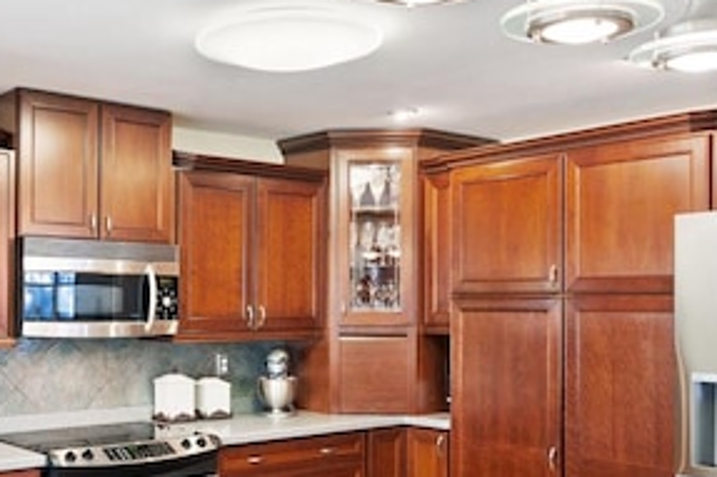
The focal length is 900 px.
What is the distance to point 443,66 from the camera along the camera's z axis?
3595mm

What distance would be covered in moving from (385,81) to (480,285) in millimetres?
1164

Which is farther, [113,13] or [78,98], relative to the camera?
[78,98]

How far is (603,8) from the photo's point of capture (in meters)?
1.42

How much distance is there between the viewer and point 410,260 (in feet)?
15.6

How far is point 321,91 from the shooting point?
13.0 ft

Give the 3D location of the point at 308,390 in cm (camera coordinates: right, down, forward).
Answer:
(-28, 83, 488)

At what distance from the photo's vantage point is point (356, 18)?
2.89m

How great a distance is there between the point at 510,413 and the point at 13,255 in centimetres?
234

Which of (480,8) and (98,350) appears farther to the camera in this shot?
(98,350)

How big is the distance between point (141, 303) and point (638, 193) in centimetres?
215

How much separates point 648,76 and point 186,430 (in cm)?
243

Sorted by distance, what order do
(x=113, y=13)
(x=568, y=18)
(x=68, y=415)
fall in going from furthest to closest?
(x=68, y=415)
(x=113, y=13)
(x=568, y=18)

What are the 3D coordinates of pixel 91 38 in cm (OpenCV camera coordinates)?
(-91, -68, 301)

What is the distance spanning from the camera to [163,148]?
4.11 metres

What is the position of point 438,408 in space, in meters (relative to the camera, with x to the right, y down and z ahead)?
(0.41, 0.91, 4.88)

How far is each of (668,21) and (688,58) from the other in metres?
1.51

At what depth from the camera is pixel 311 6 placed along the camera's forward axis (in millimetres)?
2783

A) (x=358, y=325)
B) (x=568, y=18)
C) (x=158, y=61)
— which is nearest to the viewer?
(x=568, y=18)

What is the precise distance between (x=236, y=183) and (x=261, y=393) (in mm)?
1198

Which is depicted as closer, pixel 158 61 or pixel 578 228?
pixel 158 61

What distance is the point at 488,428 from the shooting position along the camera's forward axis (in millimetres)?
4316

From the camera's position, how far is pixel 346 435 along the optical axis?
174 inches
